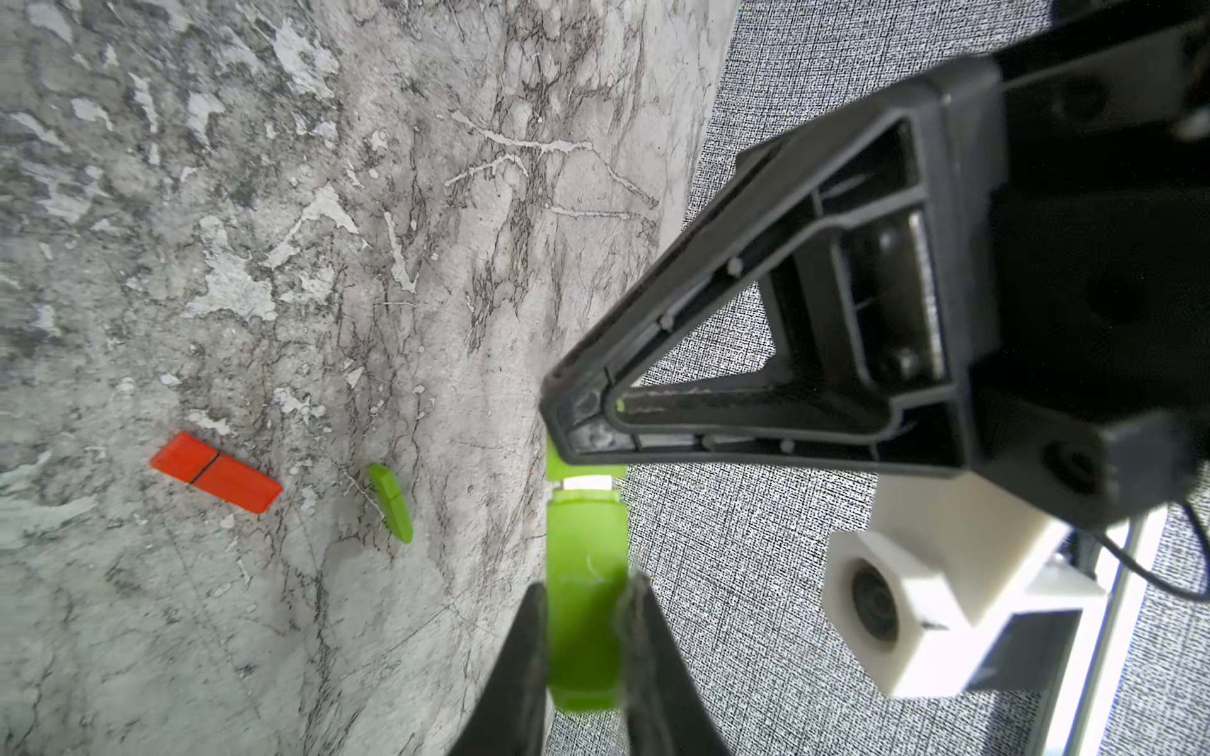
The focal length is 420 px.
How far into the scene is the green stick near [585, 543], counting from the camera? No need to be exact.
3 in
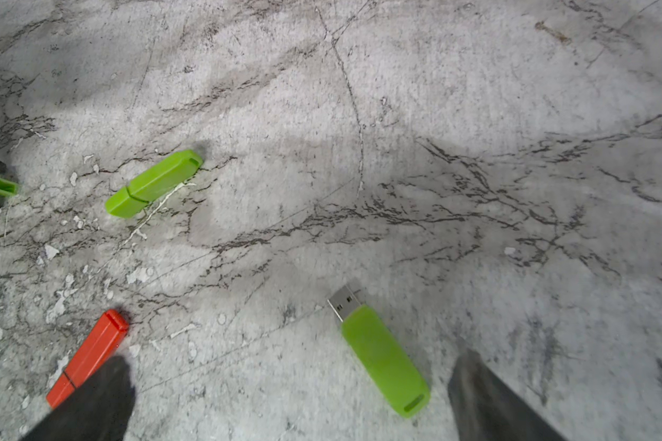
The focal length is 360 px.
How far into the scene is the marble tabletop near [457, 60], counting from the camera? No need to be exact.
8 in
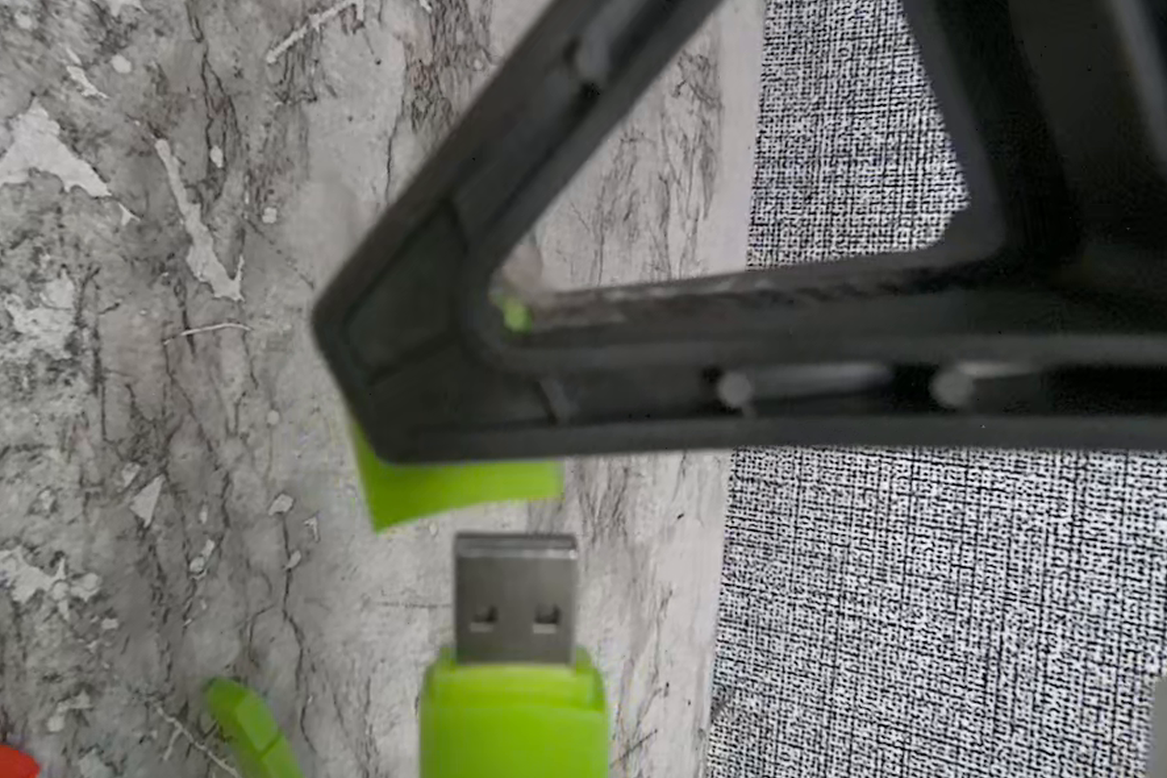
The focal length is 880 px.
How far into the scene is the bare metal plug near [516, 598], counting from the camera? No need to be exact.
3 in
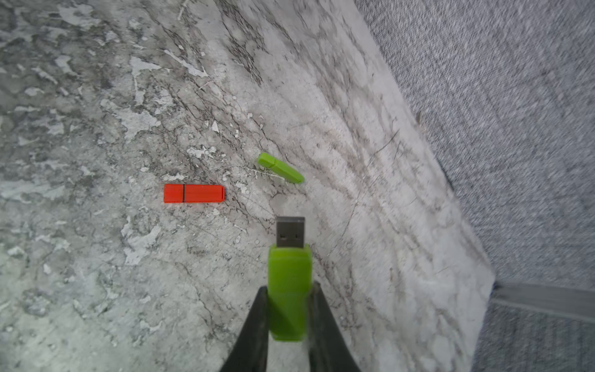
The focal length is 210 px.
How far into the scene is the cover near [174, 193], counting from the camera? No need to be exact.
8 in
